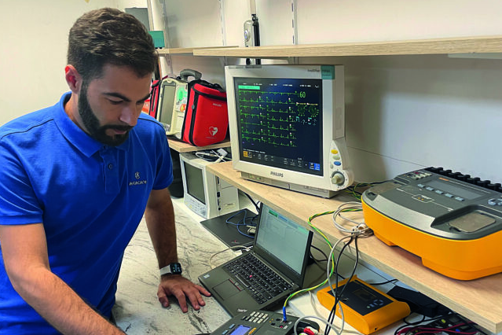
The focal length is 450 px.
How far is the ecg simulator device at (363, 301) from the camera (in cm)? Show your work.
Opposite edges: (316, 293), (410, 313)
Physical size ≈ 26.2 cm
Size in the image = √((410 − 316)² + (313 − 293)²) = 96 px
Distance = focal length × physical size / size in the image = 450 × 26.2 / 96 = 122.8 cm
